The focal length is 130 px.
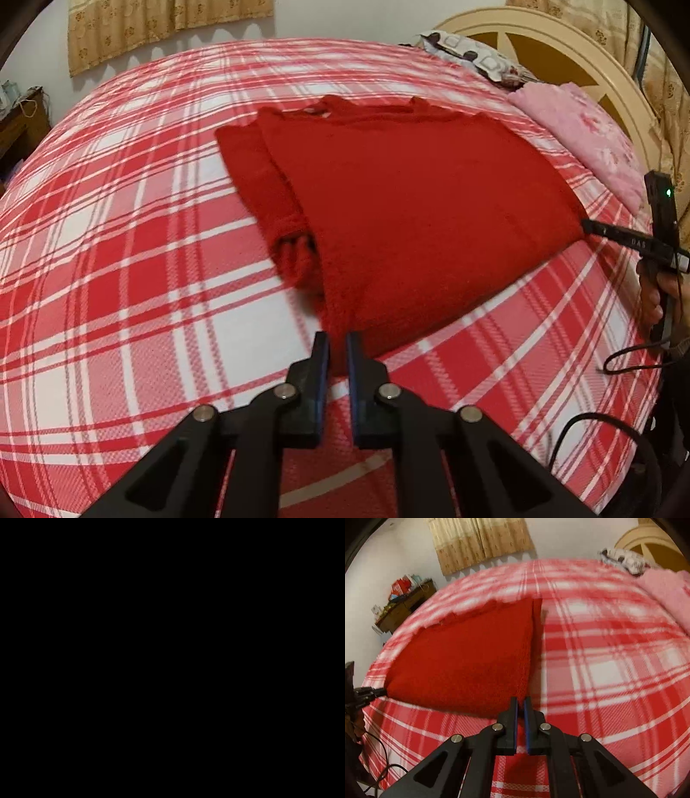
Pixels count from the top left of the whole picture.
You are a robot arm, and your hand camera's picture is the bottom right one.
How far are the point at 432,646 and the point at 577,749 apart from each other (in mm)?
309

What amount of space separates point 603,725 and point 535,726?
0.256 ft

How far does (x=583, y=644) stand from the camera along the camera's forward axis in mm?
184

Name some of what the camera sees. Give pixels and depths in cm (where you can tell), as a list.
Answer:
- sweater (465, 658): 19.2 cm
- wooden side table (403, 606)

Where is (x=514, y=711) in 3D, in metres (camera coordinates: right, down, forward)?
(-0.003, 0.036, 0.101)

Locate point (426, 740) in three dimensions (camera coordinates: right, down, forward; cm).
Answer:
(-12.8, 10.3, 12.9)

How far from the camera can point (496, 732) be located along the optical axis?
7.4cm

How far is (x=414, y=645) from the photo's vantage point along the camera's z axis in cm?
27.6

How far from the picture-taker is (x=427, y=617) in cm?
46.8

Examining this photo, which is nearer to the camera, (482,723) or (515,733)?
(515,733)

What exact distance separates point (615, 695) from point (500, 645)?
0.548 feet

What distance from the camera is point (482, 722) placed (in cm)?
13.8

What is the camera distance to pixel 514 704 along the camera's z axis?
110 millimetres

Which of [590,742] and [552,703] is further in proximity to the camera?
[552,703]

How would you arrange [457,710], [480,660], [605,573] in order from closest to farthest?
[457,710]
[480,660]
[605,573]

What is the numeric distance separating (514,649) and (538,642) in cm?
4.5

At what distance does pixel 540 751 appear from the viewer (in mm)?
67

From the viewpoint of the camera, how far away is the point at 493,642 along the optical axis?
0.20 meters
